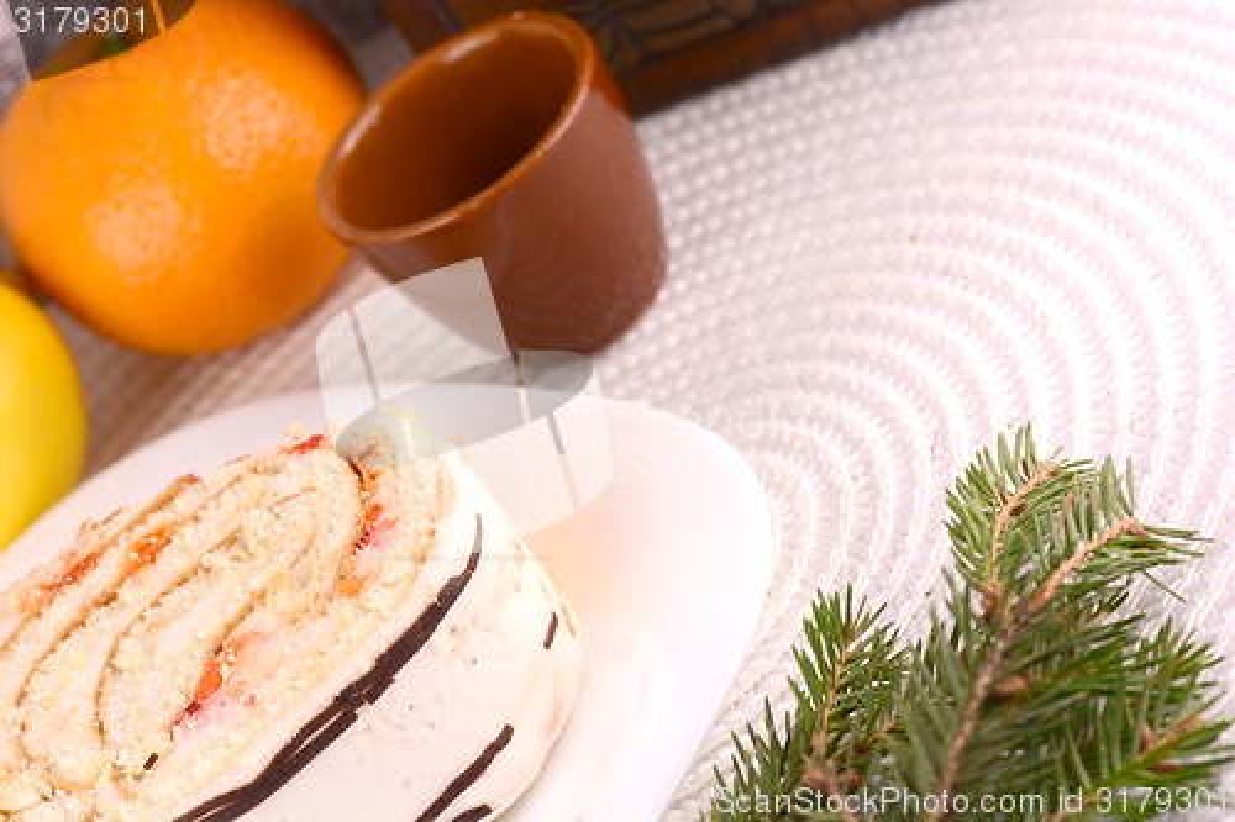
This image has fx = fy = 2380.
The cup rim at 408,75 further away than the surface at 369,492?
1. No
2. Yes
2.
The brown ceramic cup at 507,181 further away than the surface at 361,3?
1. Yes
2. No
2.
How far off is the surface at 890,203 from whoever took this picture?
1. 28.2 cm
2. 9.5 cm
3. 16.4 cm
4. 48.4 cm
4.
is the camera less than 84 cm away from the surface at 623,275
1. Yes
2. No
1.
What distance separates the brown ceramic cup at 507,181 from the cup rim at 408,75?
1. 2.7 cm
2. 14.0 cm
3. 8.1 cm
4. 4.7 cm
4.
